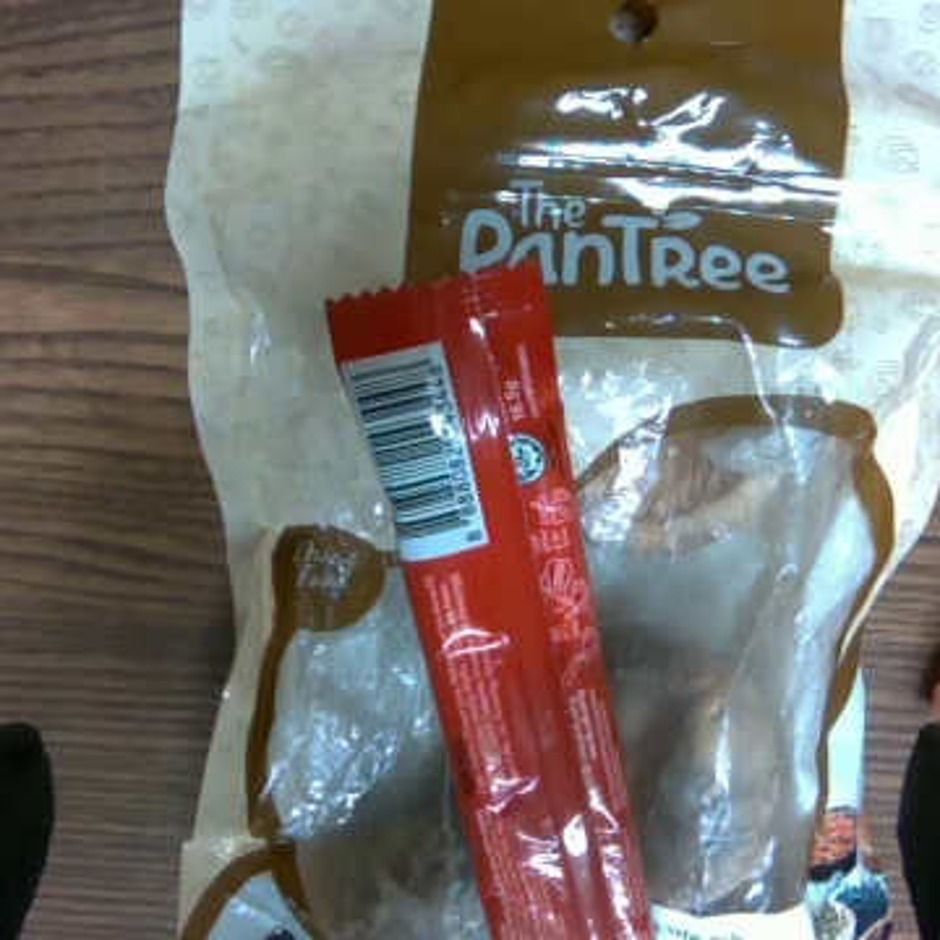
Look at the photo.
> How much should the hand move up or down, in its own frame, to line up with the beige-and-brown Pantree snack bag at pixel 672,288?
1.5 inches up
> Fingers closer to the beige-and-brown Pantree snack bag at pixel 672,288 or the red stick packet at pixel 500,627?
red stick packet
